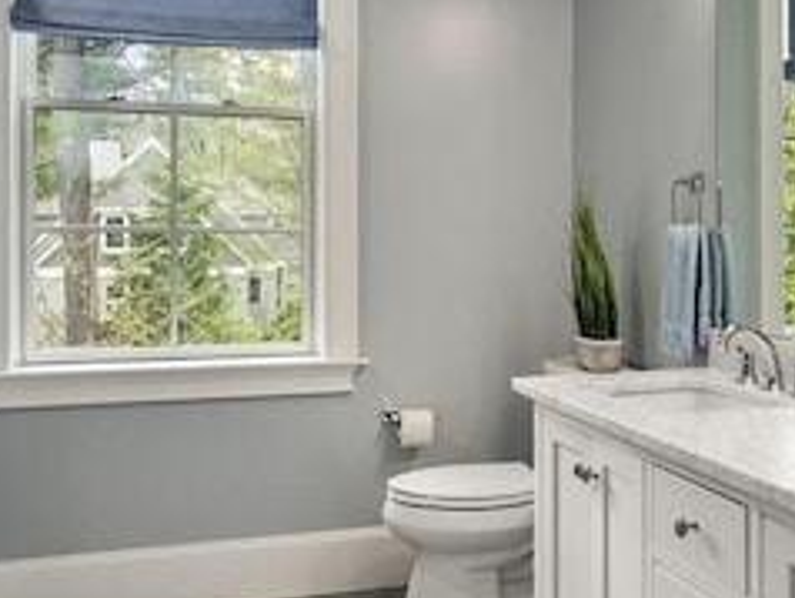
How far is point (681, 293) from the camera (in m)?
2.539
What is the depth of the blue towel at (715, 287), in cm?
250.4
